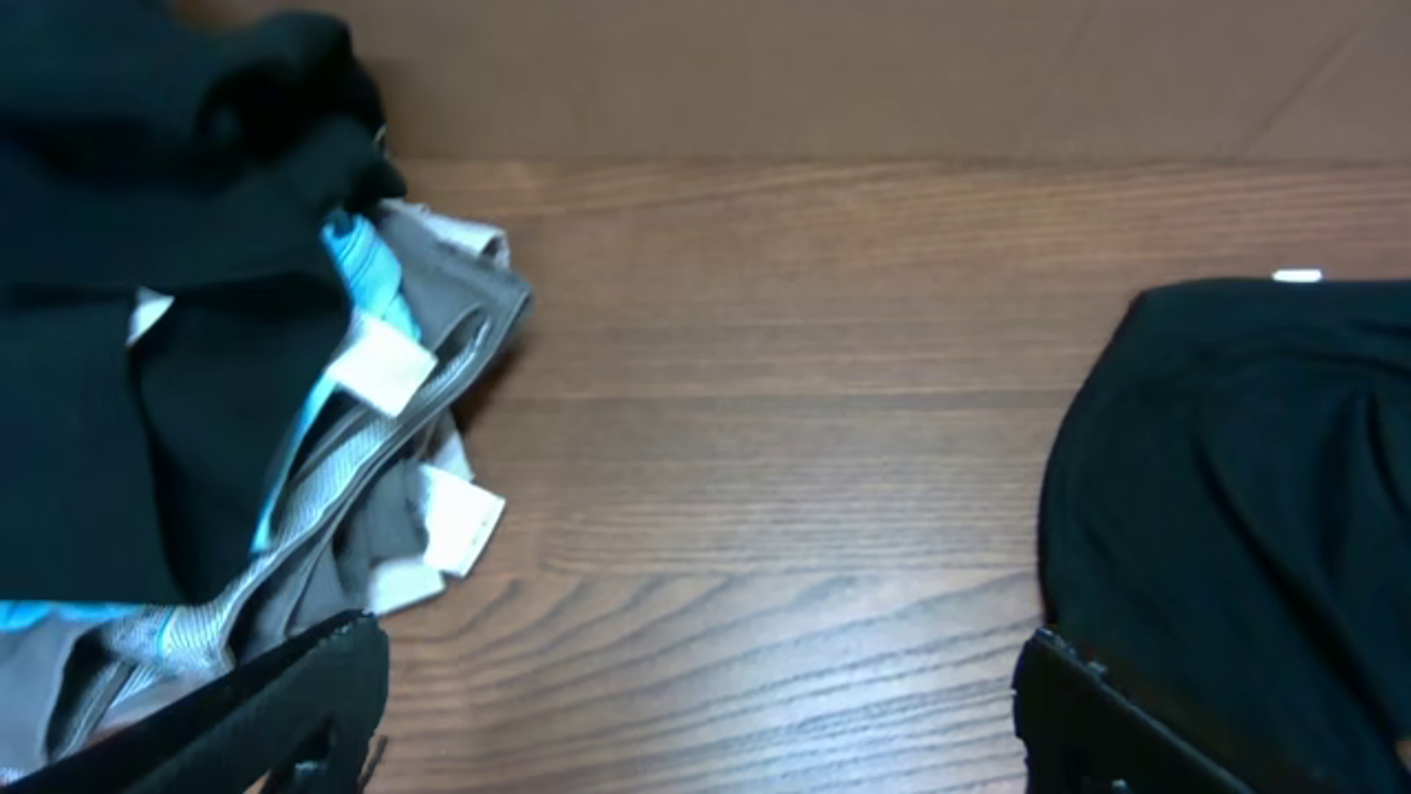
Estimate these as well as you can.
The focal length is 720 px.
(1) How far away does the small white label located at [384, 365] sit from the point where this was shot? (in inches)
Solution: 10.0 in.
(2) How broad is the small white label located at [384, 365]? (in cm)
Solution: 2.9 cm.
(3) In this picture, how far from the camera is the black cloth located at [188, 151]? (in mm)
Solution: 206 mm.
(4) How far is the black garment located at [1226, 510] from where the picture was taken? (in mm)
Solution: 333 mm.
